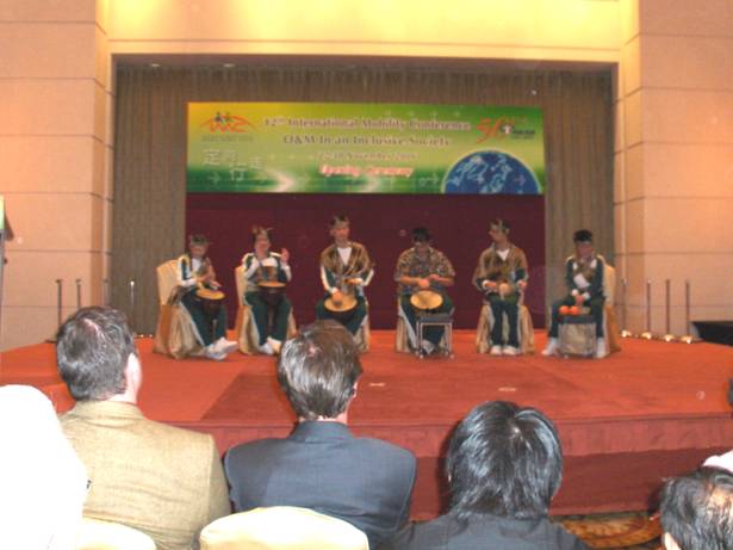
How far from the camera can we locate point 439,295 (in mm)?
6668

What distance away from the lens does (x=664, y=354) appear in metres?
6.70

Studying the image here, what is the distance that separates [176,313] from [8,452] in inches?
225

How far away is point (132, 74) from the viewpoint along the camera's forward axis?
966 cm

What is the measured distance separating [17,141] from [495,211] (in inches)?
240

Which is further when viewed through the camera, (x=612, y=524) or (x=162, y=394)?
(x=162, y=394)

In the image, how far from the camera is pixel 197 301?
6.55m

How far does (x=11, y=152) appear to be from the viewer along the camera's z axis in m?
8.57

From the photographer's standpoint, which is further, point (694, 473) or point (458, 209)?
point (458, 209)

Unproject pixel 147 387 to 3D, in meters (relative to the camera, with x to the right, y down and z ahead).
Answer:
(-1.43, 0.73, 4.75)

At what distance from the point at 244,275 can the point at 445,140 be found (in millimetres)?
3838

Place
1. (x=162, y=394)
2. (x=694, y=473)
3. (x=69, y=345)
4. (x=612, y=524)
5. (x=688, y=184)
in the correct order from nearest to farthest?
(x=694, y=473) → (x=69, y=345) → (x=612, y=524) → (x=162, y=394) → (x=688, y=184)

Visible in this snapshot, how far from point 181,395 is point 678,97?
7.34m

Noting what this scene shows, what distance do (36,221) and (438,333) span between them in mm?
5045

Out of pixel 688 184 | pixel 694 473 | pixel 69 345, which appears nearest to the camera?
pixel 694 473

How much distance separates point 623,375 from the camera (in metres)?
5.29

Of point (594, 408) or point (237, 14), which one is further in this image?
point (237, 14)

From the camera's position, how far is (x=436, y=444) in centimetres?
353

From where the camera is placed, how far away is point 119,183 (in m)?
9.62

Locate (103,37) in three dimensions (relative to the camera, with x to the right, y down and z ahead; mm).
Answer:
(-3214, -2894, 8906)

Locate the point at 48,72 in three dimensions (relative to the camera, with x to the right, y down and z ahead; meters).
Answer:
(-3.74, -2.38, 8.59)

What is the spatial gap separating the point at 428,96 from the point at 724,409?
6.84 metres

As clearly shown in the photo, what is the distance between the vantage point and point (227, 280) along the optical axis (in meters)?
10.0
